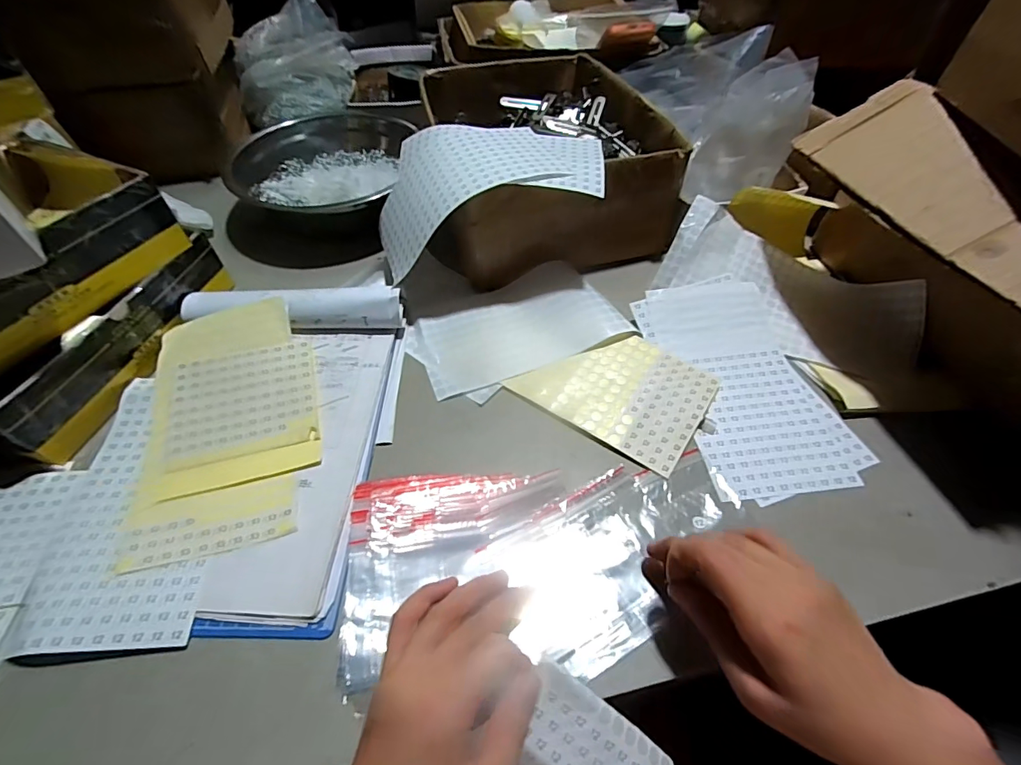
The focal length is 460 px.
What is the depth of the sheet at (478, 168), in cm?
50.4
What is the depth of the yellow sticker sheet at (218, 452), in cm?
41.2
